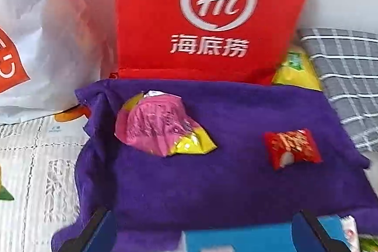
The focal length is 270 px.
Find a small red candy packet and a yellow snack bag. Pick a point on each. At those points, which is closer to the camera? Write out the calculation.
Small red candy packet: at (292, 147), depth: about 32.2 cm
Yellow snack bag: at (297, 69), depth: about 39.7 cm
Compare the depths: 32.2 < 39.7
Closer to the camera: small red candy packet
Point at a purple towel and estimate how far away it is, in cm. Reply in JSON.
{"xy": [226, 179], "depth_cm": 30.3}
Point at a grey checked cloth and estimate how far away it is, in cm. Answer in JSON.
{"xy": [371, 83], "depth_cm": 42.5}
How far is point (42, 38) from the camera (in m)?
0.220
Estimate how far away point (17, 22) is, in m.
0.193
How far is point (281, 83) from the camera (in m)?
0.396
